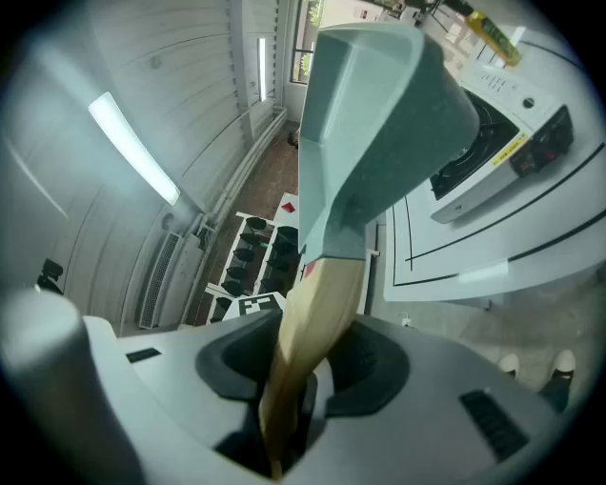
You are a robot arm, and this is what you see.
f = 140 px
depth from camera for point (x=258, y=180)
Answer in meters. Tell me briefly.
Along the camera's viewing axis, point (x=258, y=180) is 2.88 m out.

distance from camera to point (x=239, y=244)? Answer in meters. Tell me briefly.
From the viewpoint of this photo, point (x=239, y=244) is 1.73 m away.

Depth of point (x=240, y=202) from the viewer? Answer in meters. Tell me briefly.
Seen from the camera, point (x=240, y=202) lies at a depth of 2.66 m.

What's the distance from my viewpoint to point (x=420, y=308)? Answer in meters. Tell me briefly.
Point (x=420, y=308) lies at roughly 0.98 m from the camera.

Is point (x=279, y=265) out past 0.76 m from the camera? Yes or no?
yes

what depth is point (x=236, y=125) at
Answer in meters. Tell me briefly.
In camera coordinates, point (x=236, y=125) has a depth of 2.26 m.

